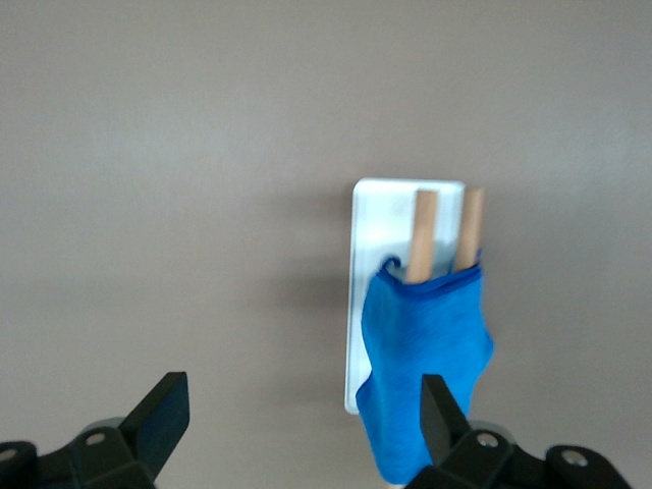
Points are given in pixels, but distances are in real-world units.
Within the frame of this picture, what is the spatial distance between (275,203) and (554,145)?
27.5cm

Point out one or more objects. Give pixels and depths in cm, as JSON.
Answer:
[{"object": "cloth", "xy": [405, 361], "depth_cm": 27.4}]

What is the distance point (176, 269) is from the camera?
0.387 m

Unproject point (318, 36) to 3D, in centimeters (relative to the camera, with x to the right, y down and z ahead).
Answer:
(-1.0, -19.4, 35.8)

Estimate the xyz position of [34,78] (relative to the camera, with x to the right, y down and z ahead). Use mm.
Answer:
(-269, -155, 357)

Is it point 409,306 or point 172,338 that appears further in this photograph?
point 172,338

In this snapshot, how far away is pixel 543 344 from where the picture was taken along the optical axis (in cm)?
40.9

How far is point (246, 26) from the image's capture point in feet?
1.165

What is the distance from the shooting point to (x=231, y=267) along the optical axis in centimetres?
38.8

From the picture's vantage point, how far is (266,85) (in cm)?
36.3

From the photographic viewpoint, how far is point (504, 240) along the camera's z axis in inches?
15.40

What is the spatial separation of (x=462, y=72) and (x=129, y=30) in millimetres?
306

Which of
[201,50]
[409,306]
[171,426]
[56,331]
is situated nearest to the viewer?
[171,426]

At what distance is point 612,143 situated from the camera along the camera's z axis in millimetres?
379

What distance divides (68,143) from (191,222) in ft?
0.438

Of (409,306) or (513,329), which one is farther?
(513,329)

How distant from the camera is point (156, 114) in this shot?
1.196 feet

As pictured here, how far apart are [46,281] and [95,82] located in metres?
0.198
